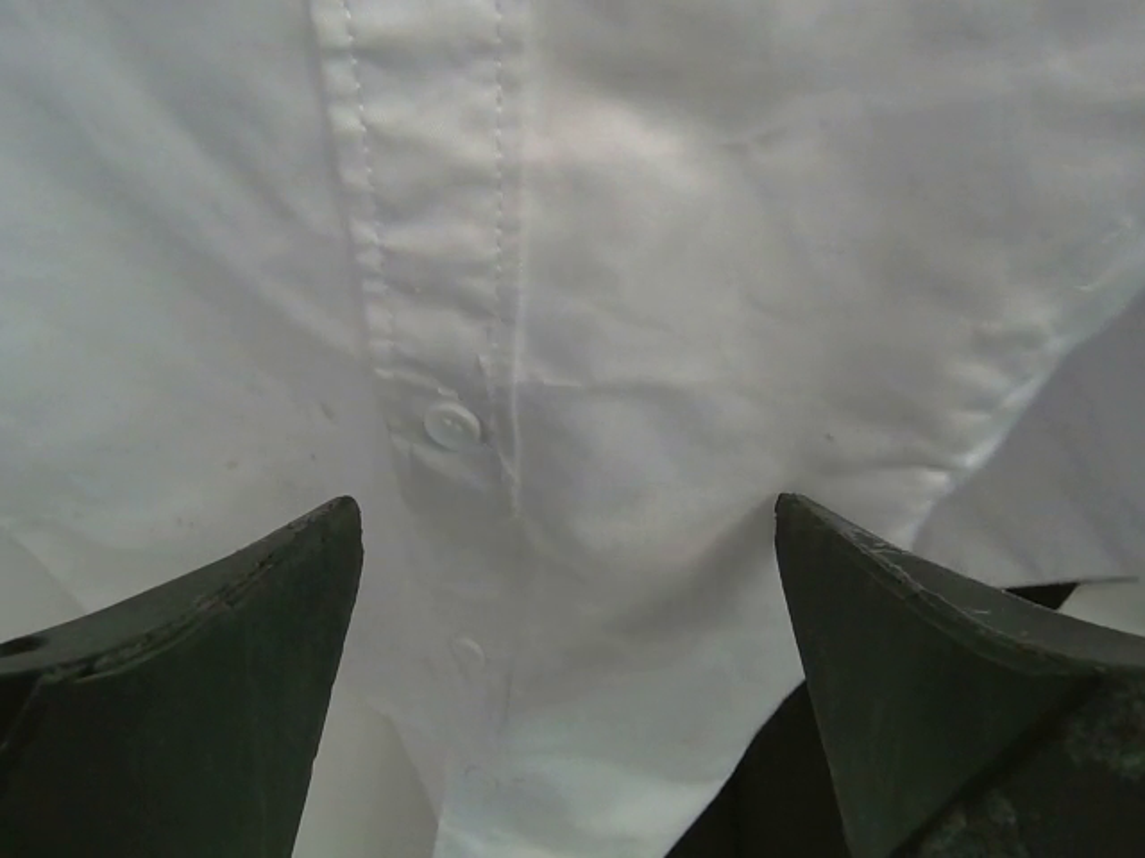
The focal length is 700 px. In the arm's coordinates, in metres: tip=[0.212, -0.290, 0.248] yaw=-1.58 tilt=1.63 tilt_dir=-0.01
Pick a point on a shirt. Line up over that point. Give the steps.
Shirt: pixel (562, 281)
Spot straight below the gripper: (570, 603)
Gap right in the image: about 0.000 m
Gap up in the image: about 0.027 m
Image right, in the arm's axes = (cos(yaw), sin(yaw)) = (cos(-1.58), sin(-1.58)) = (-0.009, -1.000)
Image up, in the arm's axes = (-sin(yaw), cos(yaw)) = (1.000, -0.009)
Move = gap right * image right + gap up * image up = 0.000 * (-0.009, -1.000) + 0.027 * (1.000, -0.009) = (0.027, 0.000) m
Goal = tip + move = (0.212, -0.290) + (0.027, 0.000) = (0.239, -0.290) m
Length of the move = sqrt(0.027^2 + 0.000^2) = 0.027 m
Lined up to begin with (within 0.02 m)? 0.027 >= 0.02, so no
